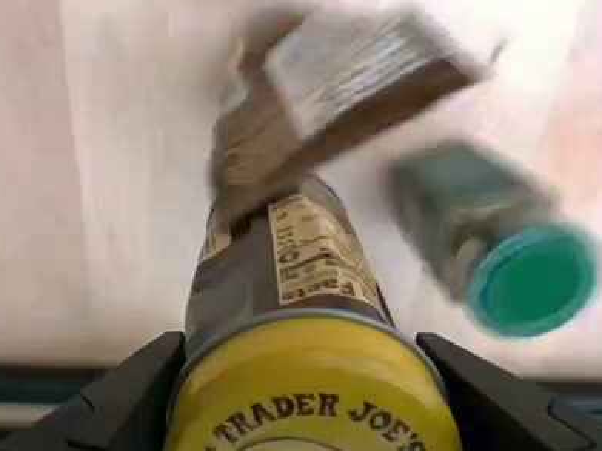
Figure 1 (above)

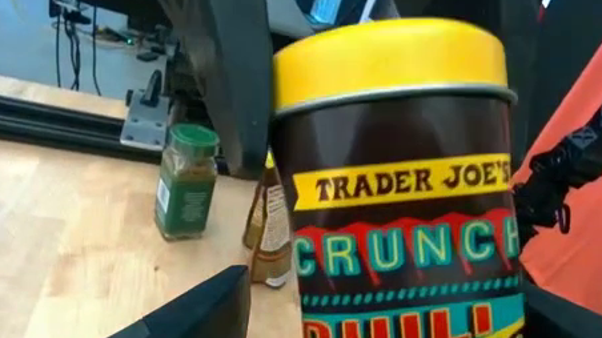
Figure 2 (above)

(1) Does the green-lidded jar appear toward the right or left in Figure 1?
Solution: right
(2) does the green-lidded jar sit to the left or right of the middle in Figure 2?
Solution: left
